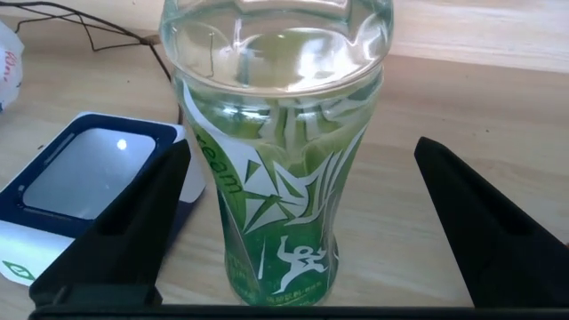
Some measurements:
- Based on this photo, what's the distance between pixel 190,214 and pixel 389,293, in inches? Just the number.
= 6.2
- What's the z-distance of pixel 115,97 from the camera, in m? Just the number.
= 0.360
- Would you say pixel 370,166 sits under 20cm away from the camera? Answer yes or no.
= No
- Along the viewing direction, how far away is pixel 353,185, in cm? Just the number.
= 25.6
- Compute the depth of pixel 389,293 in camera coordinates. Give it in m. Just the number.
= 0.192
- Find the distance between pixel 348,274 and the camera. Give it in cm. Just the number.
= 20.1
